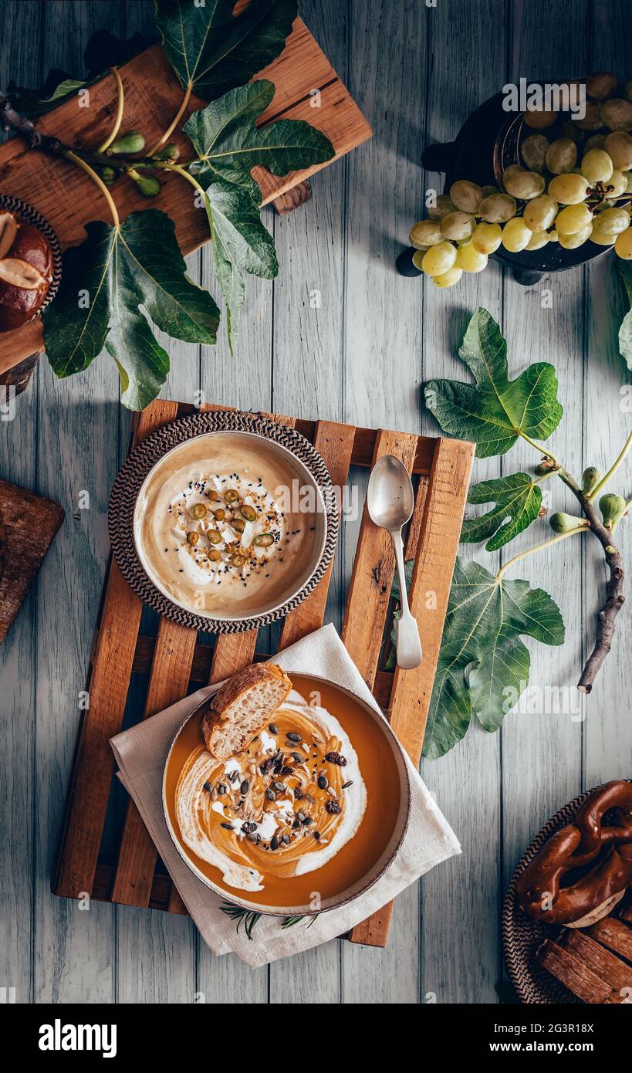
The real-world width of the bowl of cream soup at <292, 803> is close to 178 millimetres.
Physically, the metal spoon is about 164 millimetres in length.
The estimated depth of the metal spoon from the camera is 822 millimetres.
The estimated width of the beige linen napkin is 225 millimetres.
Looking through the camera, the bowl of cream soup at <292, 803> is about 790 millimetres away.
